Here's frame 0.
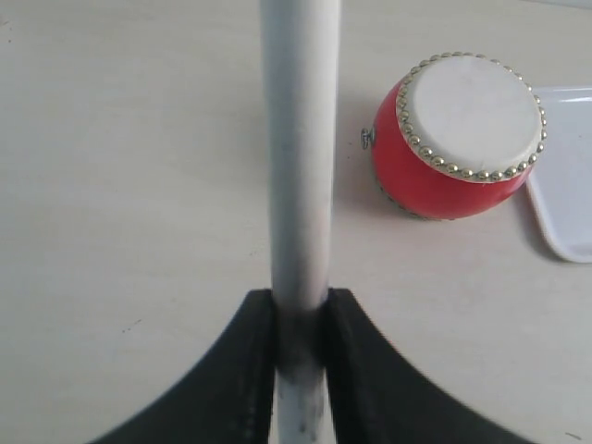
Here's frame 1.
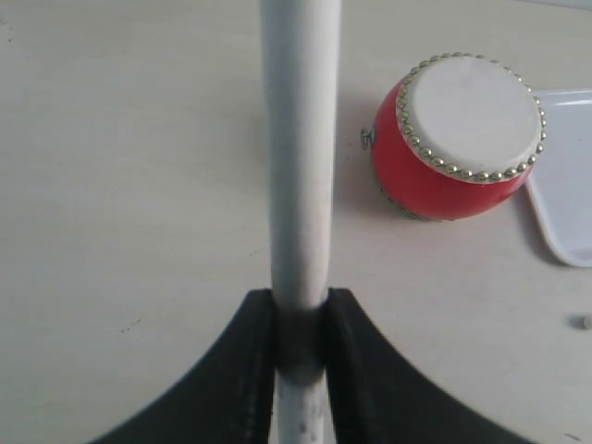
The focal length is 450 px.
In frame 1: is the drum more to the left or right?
right

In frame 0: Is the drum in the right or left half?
right

